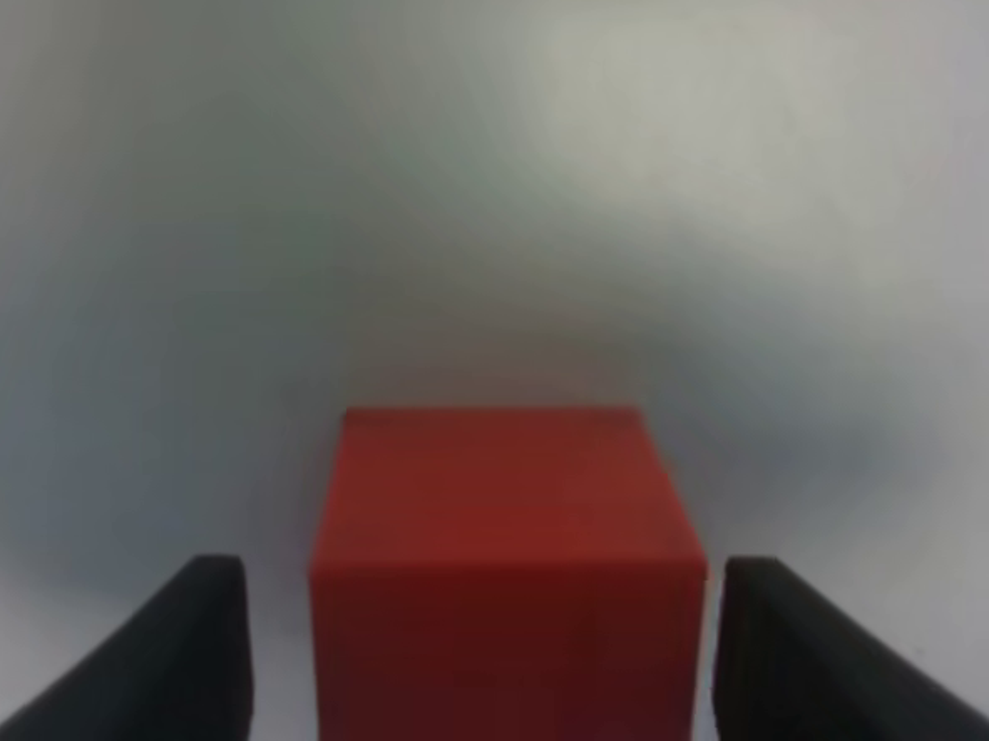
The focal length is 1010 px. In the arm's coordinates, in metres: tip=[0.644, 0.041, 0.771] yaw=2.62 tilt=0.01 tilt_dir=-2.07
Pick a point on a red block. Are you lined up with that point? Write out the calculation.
Red block: at (509, 567)
Where the gripper would land: (490, 593)
Offset right in the image: about 0.001 m
Offset up in the image: about 0.016 m
Image right, in the arm's axes = (cos(yaw), sin(yaw)) = (cos(2.62), sin(2.62)) = (-0.867, 0.498)
Image up, in the arm's axes = (-sin(yaw), cos(yaw)) = (-0.498, -0.867)
Move = offset right * image right + offset up * image up = 0.001 * (-0.867, 0.498) + 0.016 * (-0.498, -0.867) = (-0.009, -0.013) m
Target = tip + move = (0.644, 0.041) + (-0.009, -0.013) = (0.635, 0.028) m
Length of the move = sqrt((-0.009)^2 + (-0.013)^2) = 0.016 m
Lined up (within 0.02 m)? 0.016 < 0.02, so yes
